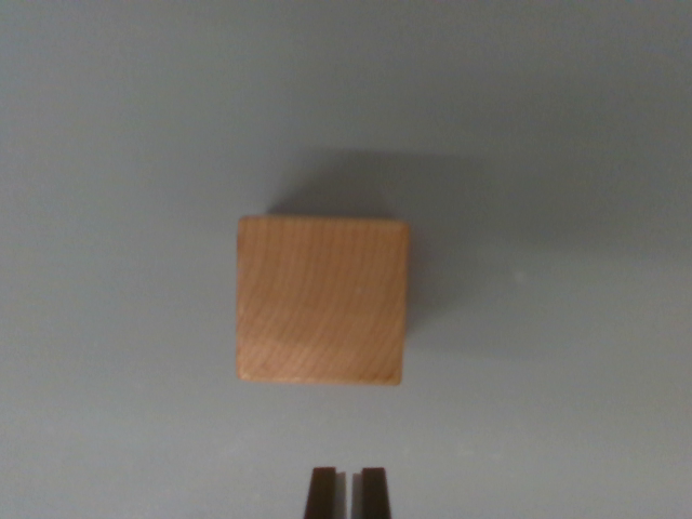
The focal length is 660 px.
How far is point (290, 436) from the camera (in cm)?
21.7
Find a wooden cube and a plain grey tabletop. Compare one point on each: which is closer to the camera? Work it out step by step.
Wooden cube: at (321, 300), depth ≈ 17.0 cm
Plain grey tabletop: at (118, 260), depth ≈ 21.2 cm
Depths: 17.0 < 21.2
Closer: wooden cube
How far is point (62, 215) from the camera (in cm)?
21.1
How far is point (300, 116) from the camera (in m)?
0.208
